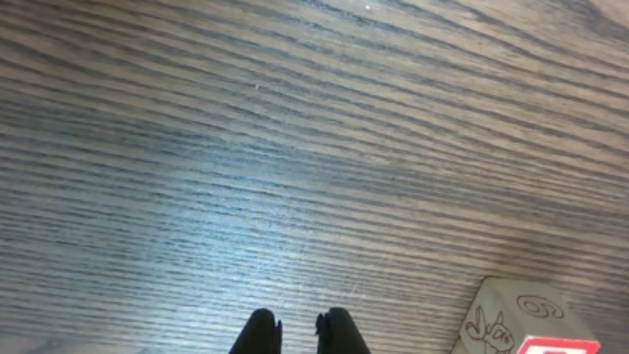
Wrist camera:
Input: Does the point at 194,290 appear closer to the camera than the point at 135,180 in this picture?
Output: No.
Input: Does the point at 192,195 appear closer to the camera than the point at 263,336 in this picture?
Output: No.
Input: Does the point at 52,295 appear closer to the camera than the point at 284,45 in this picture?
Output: No.
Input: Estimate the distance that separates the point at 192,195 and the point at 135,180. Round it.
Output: 2 cm.
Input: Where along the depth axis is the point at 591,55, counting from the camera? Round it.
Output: 16 cm.
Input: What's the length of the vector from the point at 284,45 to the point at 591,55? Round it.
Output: 10 cm.
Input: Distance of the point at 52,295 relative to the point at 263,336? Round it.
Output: 12 cm.
